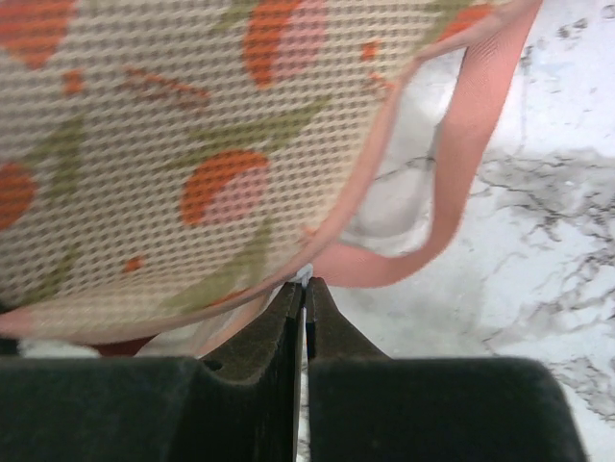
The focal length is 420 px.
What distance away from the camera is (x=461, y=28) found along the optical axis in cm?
12.7

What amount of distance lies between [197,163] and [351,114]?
0.048 m

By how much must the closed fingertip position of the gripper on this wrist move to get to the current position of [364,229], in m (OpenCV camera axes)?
(0.026, -0.020, 0.037)

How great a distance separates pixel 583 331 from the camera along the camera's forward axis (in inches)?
7.97

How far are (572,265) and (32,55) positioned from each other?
0.219 meters

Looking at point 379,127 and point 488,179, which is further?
point 488,179

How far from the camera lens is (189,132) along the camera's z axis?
11.6 centimetres

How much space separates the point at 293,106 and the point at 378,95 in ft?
0.088

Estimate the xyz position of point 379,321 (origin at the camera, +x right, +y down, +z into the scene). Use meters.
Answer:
(0.035, 0.044, 0.200)

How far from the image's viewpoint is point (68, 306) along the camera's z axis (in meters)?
0.116

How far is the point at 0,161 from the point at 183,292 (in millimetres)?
56

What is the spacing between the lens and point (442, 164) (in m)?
0.177

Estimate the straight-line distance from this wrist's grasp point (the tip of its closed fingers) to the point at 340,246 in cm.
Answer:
4.0

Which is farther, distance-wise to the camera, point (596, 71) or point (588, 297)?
point (588, 297)

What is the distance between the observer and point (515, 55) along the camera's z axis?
0.538ft

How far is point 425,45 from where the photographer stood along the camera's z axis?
0.413 ft

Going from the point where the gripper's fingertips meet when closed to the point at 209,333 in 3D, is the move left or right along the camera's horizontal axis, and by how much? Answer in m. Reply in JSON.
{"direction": "left", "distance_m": 0.038}

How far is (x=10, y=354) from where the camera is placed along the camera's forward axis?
0.365 feet

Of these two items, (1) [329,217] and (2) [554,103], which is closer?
(1) [329,217]

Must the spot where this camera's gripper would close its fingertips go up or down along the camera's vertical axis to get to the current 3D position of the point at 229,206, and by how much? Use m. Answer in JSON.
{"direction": "up", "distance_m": 0.027}

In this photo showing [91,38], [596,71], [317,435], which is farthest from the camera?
[596,71]

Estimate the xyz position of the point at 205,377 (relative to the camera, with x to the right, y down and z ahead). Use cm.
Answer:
(-0.9, 1.3, 3.7)

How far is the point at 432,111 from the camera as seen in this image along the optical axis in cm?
17.1

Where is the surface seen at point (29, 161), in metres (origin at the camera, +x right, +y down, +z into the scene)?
(-0.070, -0.018, 0.107)

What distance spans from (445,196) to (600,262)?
8.5 centimetres

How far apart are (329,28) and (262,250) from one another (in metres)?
0.066

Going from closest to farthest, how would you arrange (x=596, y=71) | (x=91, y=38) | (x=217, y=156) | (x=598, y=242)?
(x=91, y=38), (x=217, y=156), (x=596, y=71), (x=598, y=242)
